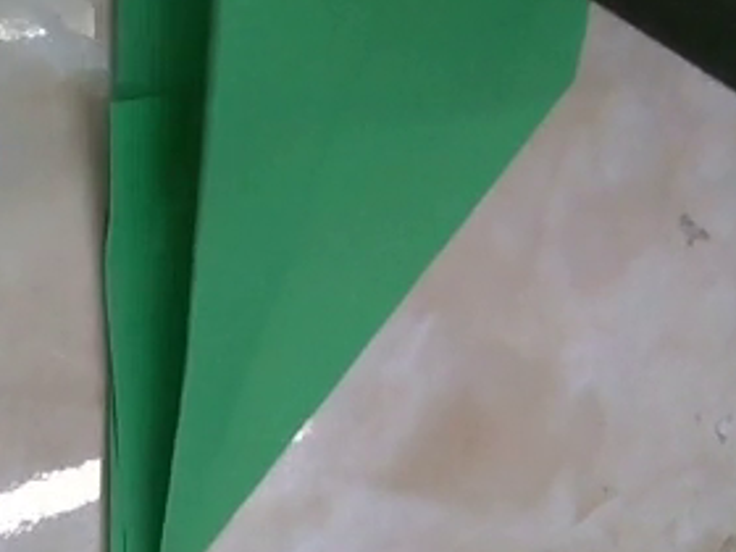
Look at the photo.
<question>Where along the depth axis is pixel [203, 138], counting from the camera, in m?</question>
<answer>0.154 m from the camera.</answer>
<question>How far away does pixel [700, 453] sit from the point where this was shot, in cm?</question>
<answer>Pixel [700, 453] sits about 25.4 cm away.</answer>
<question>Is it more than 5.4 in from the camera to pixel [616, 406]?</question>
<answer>yes</answer>
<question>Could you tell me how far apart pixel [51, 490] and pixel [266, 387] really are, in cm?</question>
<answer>Looks like 3.9 cm.</answer>
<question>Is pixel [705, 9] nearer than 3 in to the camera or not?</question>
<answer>no</answer>
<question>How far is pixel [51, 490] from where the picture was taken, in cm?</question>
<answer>Approximately 15.1 cm.</answer>
